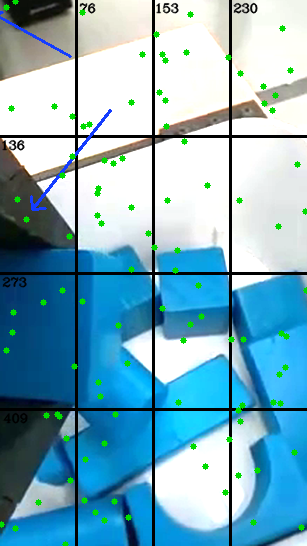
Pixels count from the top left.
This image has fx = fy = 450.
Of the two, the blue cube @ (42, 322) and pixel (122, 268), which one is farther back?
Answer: pixel (122, 268)
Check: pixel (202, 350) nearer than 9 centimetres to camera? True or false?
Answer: false
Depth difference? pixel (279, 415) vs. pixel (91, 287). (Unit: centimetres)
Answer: about 8.2 centimetres
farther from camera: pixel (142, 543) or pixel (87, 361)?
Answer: pixel (142, 543)
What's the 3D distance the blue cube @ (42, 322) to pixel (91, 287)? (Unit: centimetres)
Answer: about 1.2 centimetres
